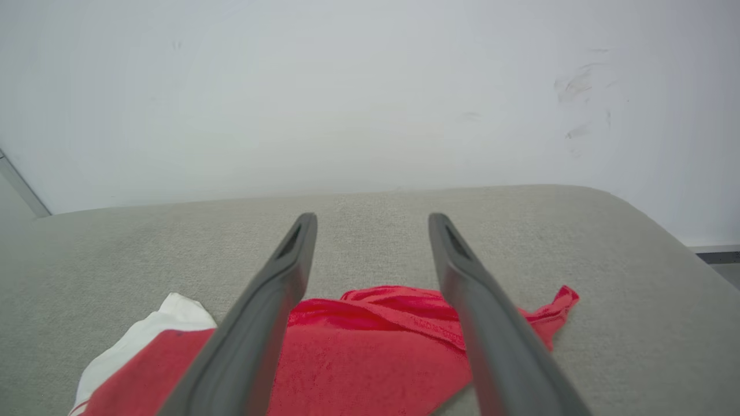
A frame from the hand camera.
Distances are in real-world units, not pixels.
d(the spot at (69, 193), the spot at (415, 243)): 101cm.
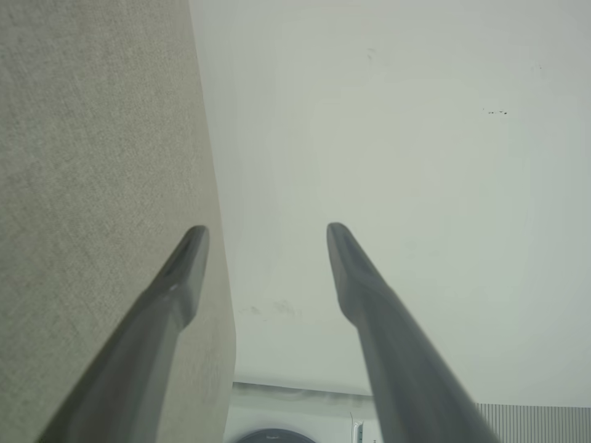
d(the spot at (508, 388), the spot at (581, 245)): 54cm.
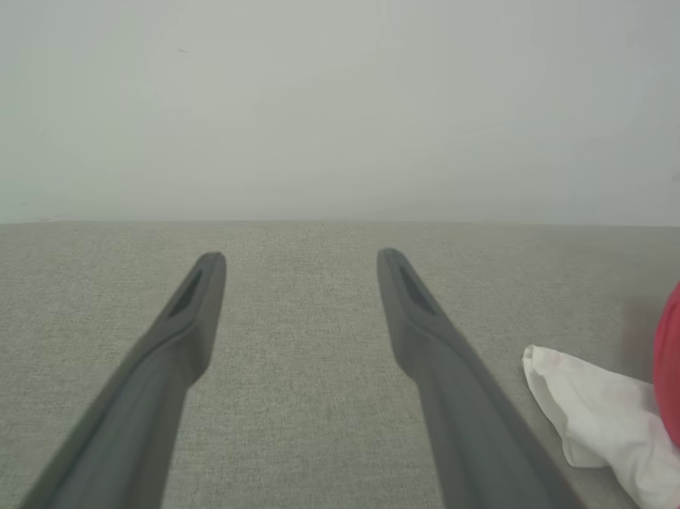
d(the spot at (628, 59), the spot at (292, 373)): 68cm.
